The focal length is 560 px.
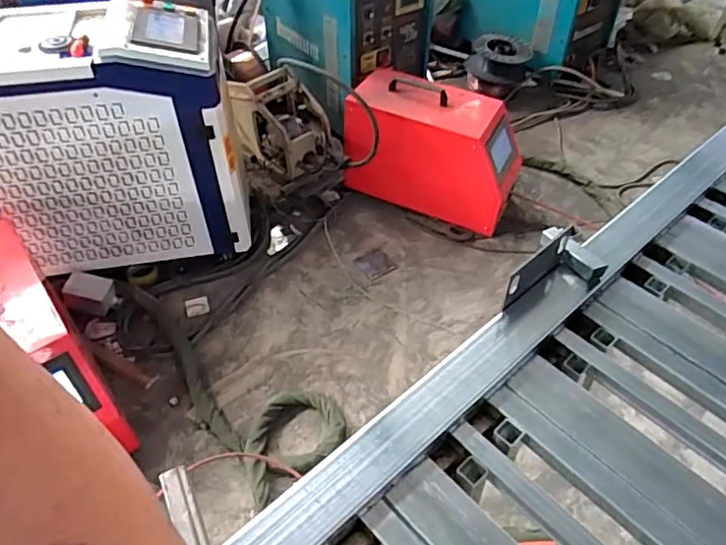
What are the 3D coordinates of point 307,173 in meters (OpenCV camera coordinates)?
(-0.187, -0.333, 1.876)

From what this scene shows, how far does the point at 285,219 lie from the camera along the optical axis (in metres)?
1.97

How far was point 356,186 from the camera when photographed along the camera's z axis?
6.585 ft

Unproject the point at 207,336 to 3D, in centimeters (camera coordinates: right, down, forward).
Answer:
(-44.3, 18.3, 158.2)

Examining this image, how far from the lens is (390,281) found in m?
1.74

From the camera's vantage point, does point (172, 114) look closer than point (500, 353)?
No

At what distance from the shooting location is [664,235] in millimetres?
682

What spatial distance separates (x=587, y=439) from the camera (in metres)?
0.50

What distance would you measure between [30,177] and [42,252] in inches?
9.70

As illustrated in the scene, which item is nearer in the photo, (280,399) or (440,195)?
(280,399)

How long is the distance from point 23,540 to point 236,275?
1574mm

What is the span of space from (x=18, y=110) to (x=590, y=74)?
2256 mm

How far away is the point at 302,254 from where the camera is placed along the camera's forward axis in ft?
5.96

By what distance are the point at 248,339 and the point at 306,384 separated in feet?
0.73

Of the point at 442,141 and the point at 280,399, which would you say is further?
the point at 442,141

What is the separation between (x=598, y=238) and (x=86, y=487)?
1.955 feet

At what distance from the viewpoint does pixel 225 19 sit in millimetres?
2524

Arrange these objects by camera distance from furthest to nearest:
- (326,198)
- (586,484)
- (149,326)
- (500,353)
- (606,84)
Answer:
(606,84) > (326,198) > (149,326) > (500,353) > (586,484)

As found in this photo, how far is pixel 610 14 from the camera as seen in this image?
2.45 m

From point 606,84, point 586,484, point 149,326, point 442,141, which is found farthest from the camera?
point 606,84

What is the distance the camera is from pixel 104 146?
138.2 cm

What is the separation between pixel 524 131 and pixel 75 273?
176.7cm

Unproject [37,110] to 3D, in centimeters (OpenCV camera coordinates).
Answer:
(-74.2, -36.9, 127.2)
